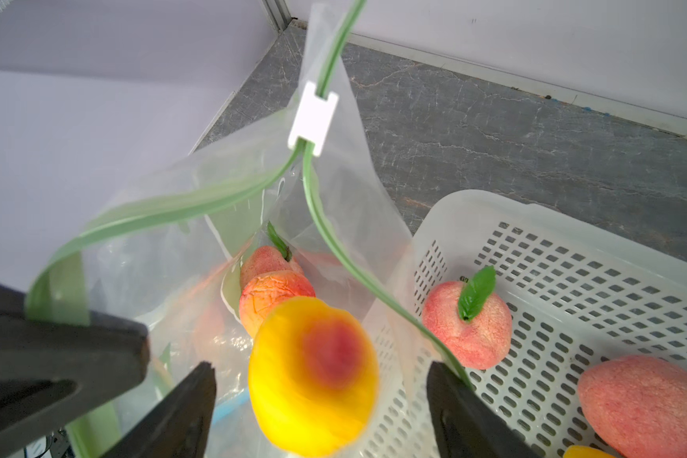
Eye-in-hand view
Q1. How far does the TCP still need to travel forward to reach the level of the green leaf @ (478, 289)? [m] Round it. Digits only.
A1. 0.12

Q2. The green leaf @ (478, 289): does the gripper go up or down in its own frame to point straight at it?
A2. down

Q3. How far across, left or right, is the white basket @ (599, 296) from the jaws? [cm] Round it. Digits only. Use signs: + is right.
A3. 22

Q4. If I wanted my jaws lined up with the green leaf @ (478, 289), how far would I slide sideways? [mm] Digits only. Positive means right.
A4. 136

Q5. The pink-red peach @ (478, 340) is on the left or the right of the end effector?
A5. right

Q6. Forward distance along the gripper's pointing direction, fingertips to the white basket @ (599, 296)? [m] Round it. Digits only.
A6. 0.11

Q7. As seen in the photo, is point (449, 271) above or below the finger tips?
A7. above

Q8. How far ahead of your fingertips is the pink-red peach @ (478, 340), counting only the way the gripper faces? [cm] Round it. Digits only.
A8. 10

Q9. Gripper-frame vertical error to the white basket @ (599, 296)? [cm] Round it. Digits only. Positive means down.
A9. 5

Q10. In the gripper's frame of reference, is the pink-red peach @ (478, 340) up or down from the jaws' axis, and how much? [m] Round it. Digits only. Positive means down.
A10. 0.08

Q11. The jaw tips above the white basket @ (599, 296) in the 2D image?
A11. no

